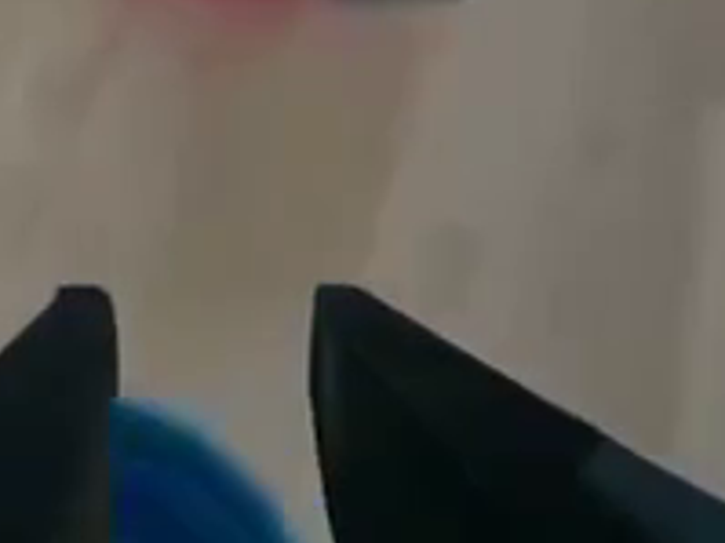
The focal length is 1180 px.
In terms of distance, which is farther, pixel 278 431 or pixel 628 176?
pixel 628 176

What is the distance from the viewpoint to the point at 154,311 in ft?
1.51

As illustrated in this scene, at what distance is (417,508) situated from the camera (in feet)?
0.28

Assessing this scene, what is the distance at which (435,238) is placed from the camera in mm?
510

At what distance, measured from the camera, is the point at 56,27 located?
0.51 m

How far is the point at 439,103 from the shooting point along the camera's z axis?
545 mm

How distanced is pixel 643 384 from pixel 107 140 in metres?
0.24

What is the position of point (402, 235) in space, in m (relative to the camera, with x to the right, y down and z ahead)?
(0.015, -0.016, 0.507)

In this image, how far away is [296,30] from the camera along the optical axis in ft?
1.78

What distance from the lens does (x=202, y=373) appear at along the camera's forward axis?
0.45 m

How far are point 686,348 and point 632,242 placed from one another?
0.05 m

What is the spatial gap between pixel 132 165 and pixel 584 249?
193 mm

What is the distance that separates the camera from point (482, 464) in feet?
0.25

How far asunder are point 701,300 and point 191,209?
214 millimetres

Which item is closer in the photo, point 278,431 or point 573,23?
point 278,431

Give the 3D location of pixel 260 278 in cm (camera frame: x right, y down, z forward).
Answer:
(-4.2, 0.3, 48.0)

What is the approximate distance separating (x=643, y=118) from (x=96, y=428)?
1.698 feet

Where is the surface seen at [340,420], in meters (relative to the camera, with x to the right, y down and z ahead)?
(-0.002, 0.012, 0.099)

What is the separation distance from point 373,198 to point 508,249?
0.06 meters

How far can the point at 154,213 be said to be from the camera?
1.576 ft
